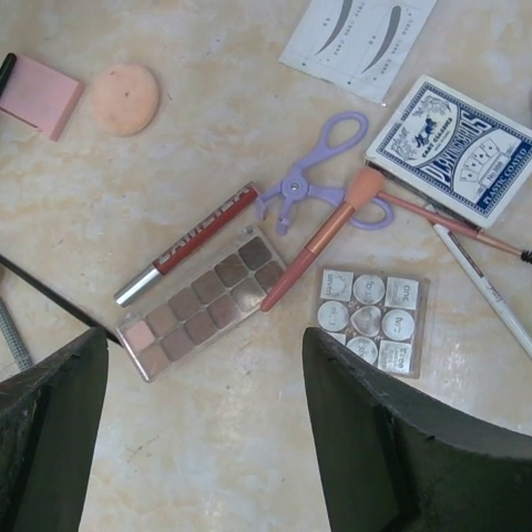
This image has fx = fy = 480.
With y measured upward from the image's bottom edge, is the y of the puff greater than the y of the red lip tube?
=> Yes.
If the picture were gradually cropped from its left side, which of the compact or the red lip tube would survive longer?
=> The red lip tube.
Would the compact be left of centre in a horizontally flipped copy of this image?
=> No.
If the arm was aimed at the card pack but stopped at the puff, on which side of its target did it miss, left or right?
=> Left.
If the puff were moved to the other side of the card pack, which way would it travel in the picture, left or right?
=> Right.
